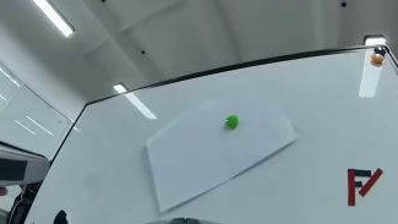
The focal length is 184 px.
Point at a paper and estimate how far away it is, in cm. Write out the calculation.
Position in the image: (212, 149)
Edges: (151, 177), (275, 107)
Apparent size = sqrt((275 - 151)**2 + (177 - 107)**2) = 142 px
Actual size ~ 31.3 cm
Distance from the camera = focal length * actual size / apparent size = 184 * 31.3 / 142 = 40.6 cm
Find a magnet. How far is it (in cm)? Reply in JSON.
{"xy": [233, 122], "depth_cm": 38.5}
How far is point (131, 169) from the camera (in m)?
0.466
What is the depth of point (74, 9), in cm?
257.5
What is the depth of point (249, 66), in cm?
47.5
